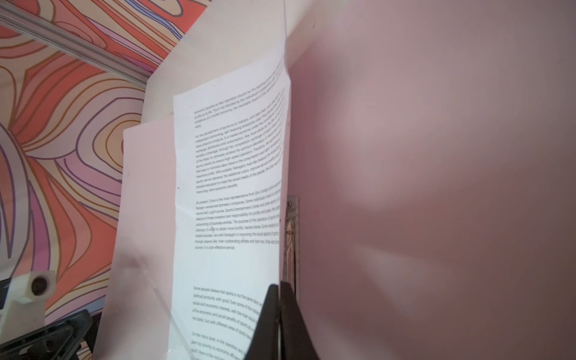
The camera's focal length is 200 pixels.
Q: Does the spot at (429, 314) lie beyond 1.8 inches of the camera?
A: Yes
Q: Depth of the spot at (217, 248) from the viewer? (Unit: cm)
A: About 17.0 centimetres
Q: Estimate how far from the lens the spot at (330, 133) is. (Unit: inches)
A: About 5.6 inches
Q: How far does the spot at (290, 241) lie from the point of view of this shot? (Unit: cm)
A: About 14.8 centimetres
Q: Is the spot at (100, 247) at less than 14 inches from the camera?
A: No
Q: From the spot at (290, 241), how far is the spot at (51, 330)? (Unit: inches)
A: About 9.8 inches
